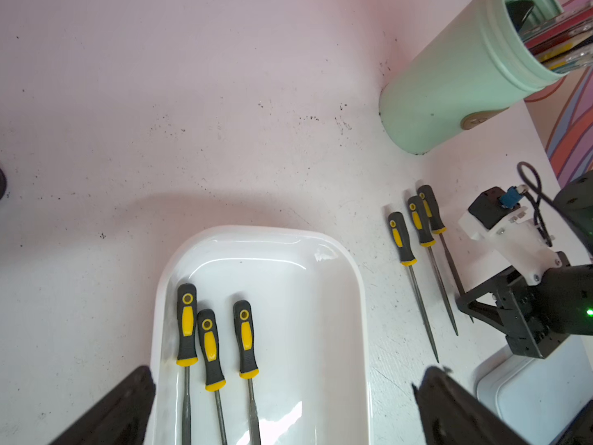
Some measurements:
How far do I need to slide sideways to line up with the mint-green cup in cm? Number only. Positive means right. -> 18.3
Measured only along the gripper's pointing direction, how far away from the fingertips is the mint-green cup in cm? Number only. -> 23.5
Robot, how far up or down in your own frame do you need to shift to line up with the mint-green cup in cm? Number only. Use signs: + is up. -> 9.4
